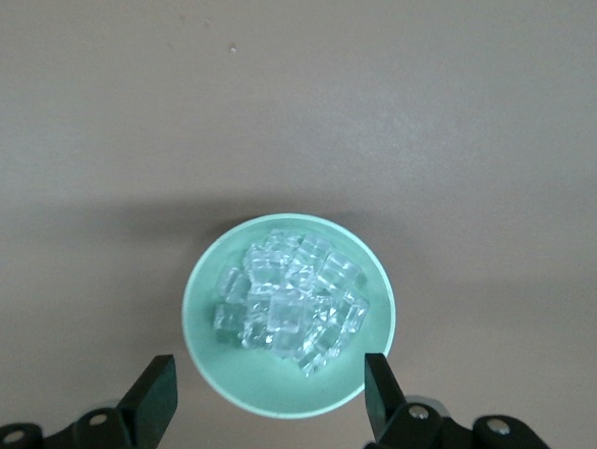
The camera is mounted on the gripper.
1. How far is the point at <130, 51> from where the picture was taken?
Somewhere near 28 centimetres.
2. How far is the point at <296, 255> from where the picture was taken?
Somewhere near 27 centimetres.
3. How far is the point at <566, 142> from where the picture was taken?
Somewhere near 29 centimetres.
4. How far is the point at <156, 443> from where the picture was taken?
Somewhere near 13 centimetres.
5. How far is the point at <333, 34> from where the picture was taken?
Somewhere near 28 centimetres.
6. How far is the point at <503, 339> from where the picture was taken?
Somewhere near 31 centimetres.
